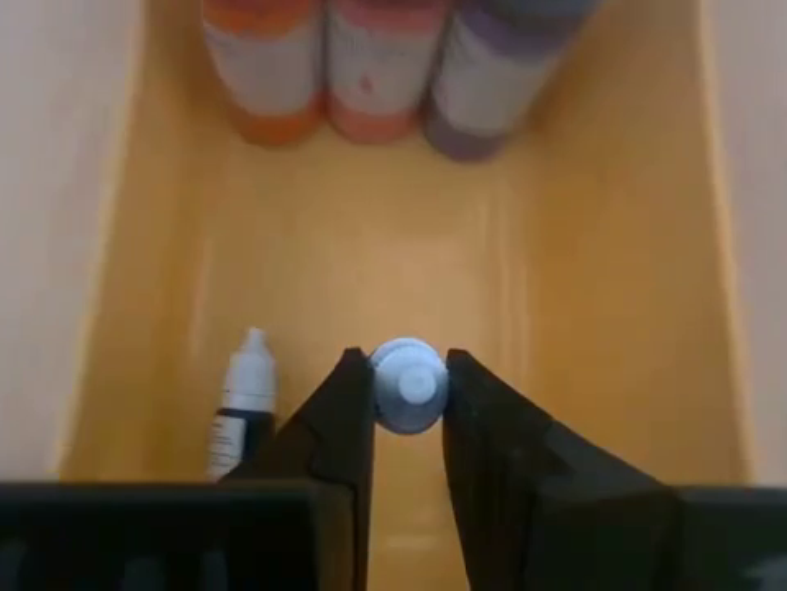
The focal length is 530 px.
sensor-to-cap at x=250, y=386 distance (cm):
16
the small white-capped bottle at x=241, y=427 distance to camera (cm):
16
